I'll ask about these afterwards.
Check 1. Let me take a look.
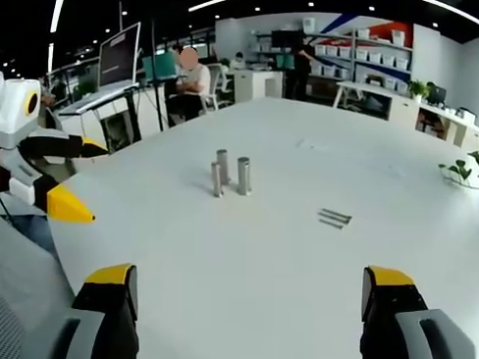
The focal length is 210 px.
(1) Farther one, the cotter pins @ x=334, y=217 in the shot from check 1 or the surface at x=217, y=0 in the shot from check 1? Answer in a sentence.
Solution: My answer is the surface at x=217, y=0 in the shot from check 1.
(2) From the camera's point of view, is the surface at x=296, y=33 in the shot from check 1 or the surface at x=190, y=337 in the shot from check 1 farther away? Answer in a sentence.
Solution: The surface at x=296, y=33 in the shot from check 1 is farther.
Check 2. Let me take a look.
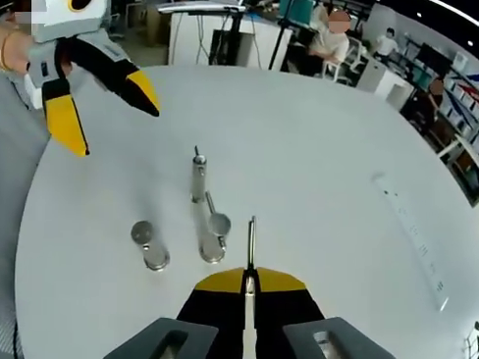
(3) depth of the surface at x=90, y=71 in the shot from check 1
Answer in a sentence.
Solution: The surface at x=90, y=71 in the shot from check 1 sits about 3.50 m away.
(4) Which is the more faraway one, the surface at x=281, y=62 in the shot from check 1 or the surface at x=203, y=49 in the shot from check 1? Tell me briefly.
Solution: Farther: the surface at x=203, y=49 in the shot from check 1
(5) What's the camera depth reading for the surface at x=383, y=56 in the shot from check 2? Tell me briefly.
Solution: 3.22 m from the camera.
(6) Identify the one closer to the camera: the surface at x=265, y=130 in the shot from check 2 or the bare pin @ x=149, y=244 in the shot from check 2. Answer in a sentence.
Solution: The bare pin @ x=149, y=244 in the shot from check 2 is nearer.
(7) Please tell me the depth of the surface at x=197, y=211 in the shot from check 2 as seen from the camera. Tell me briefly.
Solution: Looks like 0.23 m.
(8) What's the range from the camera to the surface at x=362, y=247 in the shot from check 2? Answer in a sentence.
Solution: It's about 0.24 m away.
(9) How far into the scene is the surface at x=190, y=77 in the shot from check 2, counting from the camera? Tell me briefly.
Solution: 0.45 m or so.
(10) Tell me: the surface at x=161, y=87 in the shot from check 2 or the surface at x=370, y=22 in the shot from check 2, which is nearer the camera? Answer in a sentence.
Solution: I'd say the surface at x=161, y=87 in the shot from check 2.
